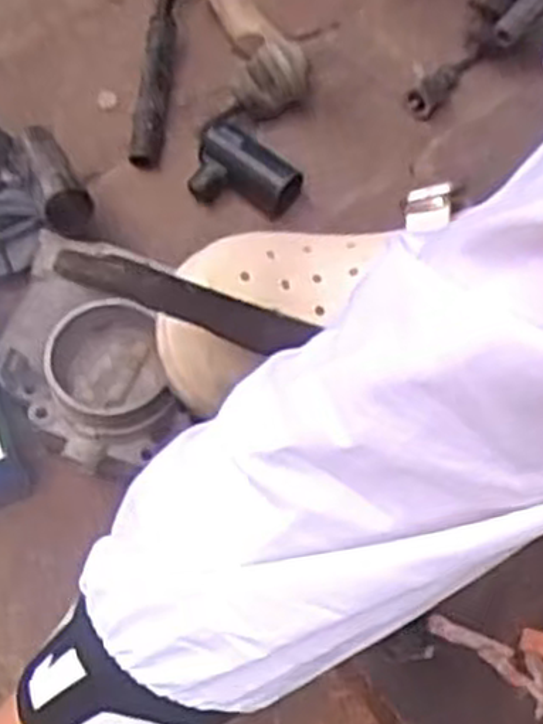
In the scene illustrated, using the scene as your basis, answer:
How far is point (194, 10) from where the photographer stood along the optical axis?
68.2 cm

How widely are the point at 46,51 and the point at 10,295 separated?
0.610 feet

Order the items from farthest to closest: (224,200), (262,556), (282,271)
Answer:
(224,200) > (282,271) > (262,556)

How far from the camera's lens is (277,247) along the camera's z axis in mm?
518

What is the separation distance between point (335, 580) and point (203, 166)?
398mm

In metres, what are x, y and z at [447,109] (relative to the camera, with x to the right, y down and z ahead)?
(0.111, -0.157, 0.664)

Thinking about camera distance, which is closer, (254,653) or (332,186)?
(254,653)

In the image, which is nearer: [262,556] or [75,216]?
[262,556]

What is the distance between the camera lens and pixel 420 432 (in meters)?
0.247

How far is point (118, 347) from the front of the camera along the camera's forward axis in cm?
55.0

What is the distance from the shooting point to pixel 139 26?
694 millimetres

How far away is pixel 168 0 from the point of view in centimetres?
68.5

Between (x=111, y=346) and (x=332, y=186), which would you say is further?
(x=332, y=186)

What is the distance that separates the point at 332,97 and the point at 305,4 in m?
0.081

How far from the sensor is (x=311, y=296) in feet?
1.635

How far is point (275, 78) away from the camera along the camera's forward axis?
25.39 inches

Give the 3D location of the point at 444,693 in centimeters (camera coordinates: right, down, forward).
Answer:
(7.8, 14.8, 44.2)

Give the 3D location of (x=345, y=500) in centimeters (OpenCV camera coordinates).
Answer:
(2.0, 3.7, 27.1)

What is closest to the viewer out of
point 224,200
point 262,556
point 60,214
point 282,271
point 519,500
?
point 519,500

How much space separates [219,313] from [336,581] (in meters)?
0.196

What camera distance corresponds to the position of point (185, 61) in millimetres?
679

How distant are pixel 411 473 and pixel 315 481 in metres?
0.028

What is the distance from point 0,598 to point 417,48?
1.445ft
